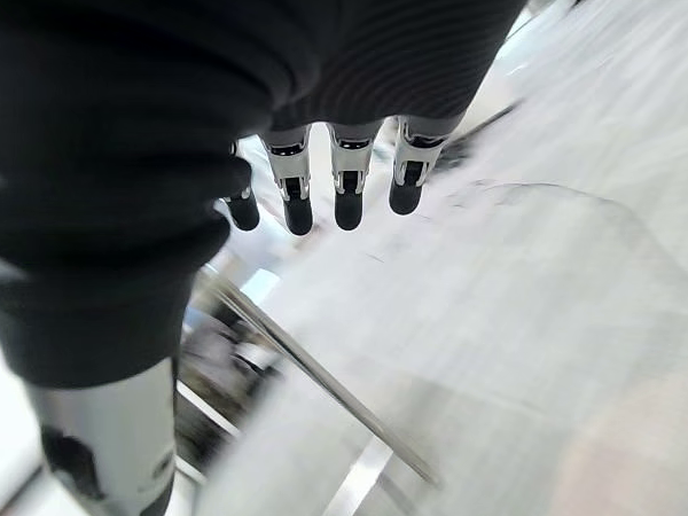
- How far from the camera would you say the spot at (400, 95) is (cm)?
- 8.4 cm
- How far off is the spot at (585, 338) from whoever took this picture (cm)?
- 81.1 cm
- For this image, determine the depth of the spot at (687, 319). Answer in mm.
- 692 mm
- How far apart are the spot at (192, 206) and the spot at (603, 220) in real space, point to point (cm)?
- 122.5 cm
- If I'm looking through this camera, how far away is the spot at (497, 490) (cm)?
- 70.0 cm
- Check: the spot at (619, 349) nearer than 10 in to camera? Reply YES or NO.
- NO
